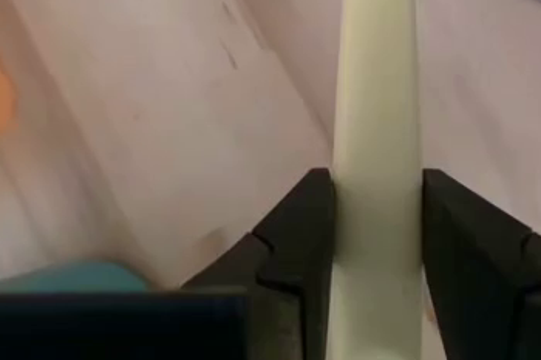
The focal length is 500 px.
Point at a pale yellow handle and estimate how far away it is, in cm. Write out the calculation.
Position in the image: (377, 122)
Edges: (337, 104), (416, 105)
Apparent size = √((416 − 337)² + (105 − 104)²) = 79 px
Actual size ≈ 1.6 cm
Depth = focal length × actual size ÷ apparent size = 500 × 1.6 ÷ 79 = 10.1 cm
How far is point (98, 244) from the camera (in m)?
0.27
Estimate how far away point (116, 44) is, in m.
0.26
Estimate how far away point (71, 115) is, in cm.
26.6
